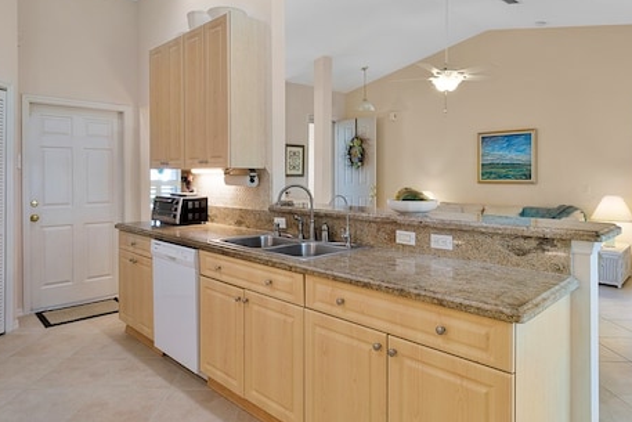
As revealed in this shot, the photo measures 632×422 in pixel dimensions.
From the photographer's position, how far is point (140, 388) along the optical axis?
275cm

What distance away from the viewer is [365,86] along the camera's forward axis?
7.97m

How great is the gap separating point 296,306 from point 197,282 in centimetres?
89

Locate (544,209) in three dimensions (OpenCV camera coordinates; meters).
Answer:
(3.05, -0.03, 6.04)

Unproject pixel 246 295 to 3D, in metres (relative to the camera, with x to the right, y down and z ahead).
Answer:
(-0.37, 0.44, 2.32)

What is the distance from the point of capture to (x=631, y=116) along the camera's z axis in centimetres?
553

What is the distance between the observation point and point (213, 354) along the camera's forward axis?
2.59m

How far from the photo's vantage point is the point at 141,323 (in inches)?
131

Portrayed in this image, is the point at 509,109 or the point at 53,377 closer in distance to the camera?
the point at 53,377

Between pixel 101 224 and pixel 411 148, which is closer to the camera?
pixel 101 224

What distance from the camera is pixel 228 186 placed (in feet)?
11.9

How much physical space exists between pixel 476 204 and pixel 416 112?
1.80 m

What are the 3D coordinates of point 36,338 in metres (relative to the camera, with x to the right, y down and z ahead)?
(-2.29, 1.04, 3.50)

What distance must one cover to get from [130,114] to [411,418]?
13.8ft

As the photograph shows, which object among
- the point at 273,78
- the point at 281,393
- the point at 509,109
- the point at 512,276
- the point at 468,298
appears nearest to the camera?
the point at 468,298

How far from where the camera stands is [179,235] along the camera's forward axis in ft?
9.60

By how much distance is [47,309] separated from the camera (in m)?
4.19

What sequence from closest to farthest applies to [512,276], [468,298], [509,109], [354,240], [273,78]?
[468,298] < [512,276] < [354,240] < [273,78] < [509,109]

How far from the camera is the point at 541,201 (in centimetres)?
624

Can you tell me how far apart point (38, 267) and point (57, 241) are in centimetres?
29

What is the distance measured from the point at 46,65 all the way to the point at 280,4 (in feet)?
7.98

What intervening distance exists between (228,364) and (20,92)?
3.26m

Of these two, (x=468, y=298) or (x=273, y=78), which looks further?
(x=273, y=78)
